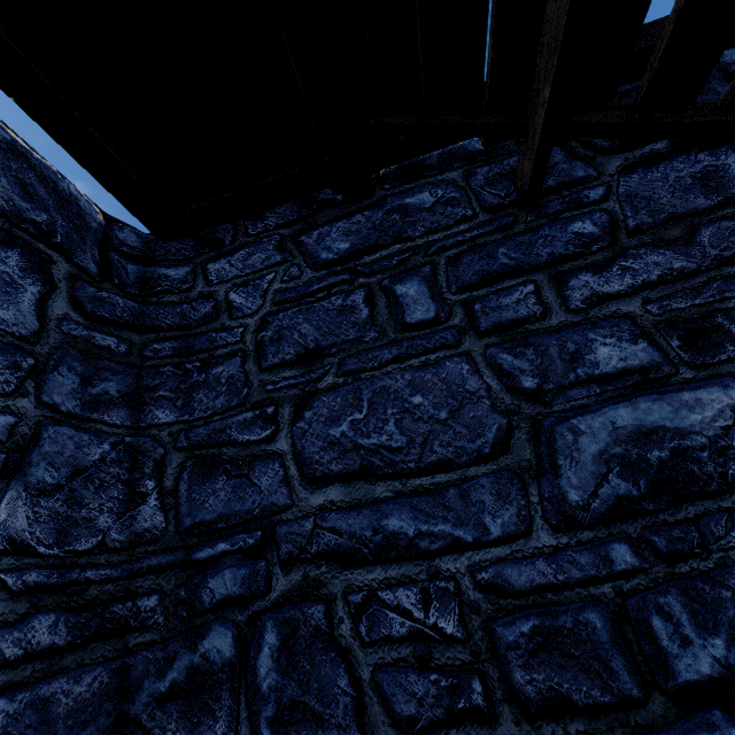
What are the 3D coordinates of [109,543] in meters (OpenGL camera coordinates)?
(-1.39, -0.95, -1.98)

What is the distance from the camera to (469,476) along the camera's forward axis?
1928mm

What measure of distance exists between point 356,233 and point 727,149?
2430 millimetres

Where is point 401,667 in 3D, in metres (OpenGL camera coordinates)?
(0.15, -1.37, -1.68)

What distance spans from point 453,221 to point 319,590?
7.97 ft

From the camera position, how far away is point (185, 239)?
309cm

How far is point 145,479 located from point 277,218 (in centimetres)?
210

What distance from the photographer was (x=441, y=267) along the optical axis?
2453 millimetres

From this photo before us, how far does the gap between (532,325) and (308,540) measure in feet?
5.76

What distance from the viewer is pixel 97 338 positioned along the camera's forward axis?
2367mm

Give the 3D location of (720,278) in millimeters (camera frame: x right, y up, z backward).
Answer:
(1959, 494, -2039)

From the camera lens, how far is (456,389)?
2.12m

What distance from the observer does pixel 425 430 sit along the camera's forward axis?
6.78 feet

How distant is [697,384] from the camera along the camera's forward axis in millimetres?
1865

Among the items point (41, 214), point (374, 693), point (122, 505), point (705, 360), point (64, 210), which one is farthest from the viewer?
point (64, 210)

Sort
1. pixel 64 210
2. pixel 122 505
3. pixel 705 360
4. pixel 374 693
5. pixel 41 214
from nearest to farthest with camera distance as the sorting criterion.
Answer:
pixel 374 693 → pixel 705 360 → pixel 122 505 → pixel 41 214 → pixel 64 210

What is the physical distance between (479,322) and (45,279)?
101 inches

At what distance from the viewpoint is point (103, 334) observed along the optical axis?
241cm

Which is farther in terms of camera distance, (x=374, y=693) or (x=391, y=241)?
(x=391, y=241)

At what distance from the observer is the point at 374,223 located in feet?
8.93

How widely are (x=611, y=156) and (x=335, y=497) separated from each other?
2.87 m

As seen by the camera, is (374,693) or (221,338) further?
(221,338)

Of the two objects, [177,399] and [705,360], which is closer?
[705,360]
